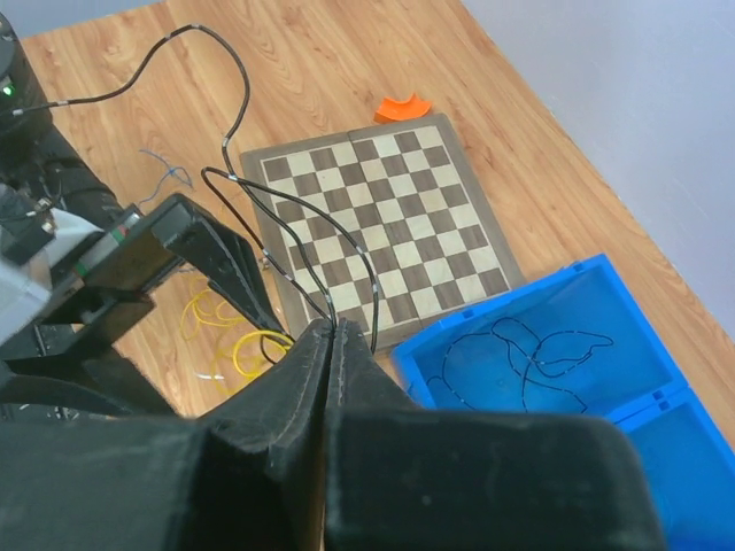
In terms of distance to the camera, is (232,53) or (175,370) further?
(232,53)

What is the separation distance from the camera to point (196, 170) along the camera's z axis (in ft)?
2.05

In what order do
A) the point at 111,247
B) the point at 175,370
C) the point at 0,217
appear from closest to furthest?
the point at 0,217, the point at 111,247, the point at 175,370

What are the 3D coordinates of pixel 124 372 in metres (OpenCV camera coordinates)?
(-0.147, 0.058, 0.291)

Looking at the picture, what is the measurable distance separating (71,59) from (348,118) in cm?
39.4

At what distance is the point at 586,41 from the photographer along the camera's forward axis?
0.64m

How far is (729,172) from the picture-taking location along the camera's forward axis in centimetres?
55.7

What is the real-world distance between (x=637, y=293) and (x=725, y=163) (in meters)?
0.18

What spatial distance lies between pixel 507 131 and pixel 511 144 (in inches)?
0.90

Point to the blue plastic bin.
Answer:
(675,402)

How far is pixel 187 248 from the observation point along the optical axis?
23.1 cm

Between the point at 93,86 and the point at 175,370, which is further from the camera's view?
the point at 93,86

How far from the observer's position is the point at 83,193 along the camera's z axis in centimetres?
25.3

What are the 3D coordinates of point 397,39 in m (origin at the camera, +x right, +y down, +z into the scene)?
(0.046, -0.365, 0.759)

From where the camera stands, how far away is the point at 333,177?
2.030 ft

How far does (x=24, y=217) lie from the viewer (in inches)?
6.98

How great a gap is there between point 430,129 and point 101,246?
0.53 meters

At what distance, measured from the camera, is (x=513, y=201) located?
0.67 metres
